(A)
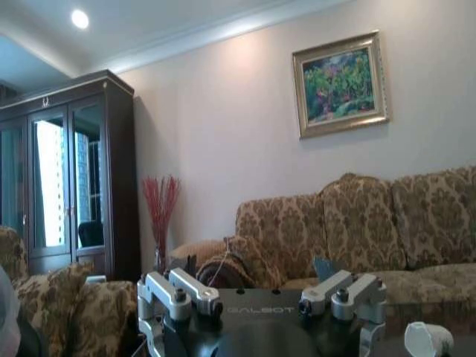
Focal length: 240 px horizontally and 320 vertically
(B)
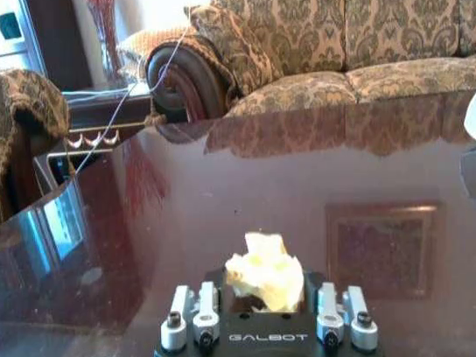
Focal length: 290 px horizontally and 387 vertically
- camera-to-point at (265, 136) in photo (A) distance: 2.3 m
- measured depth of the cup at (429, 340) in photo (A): 0.6 m
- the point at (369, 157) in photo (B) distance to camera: 0.4 m
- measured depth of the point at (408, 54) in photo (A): 2.1 m
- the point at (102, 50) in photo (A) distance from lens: 2.7 m
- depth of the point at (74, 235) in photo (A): 2.3 m
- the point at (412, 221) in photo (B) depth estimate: 0.3 m
